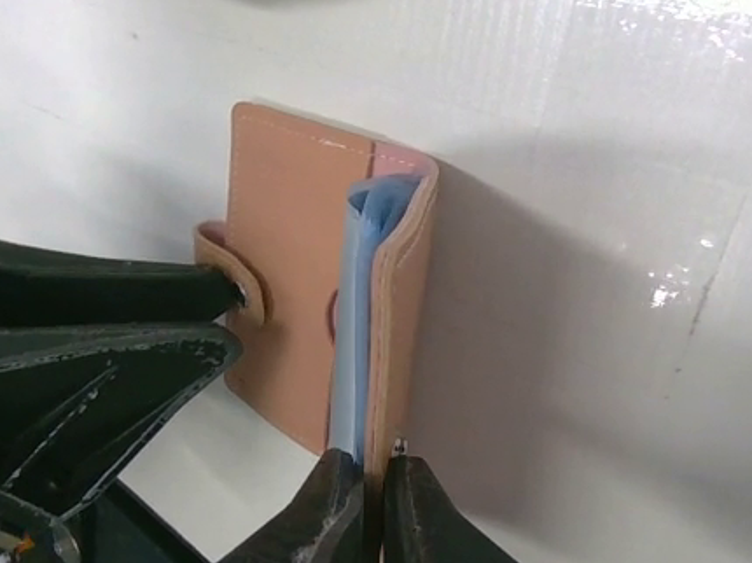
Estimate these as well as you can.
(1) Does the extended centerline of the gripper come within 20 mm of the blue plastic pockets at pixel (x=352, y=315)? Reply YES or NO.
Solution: NO
